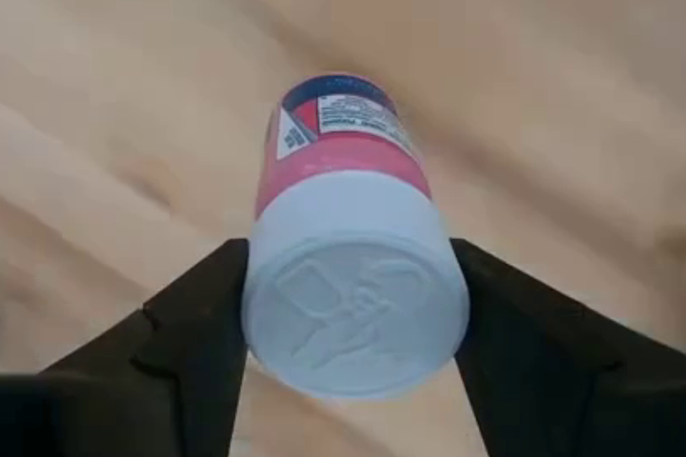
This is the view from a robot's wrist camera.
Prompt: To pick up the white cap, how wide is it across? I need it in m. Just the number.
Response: 0.03

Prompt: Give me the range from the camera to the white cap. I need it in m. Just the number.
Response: 0.09

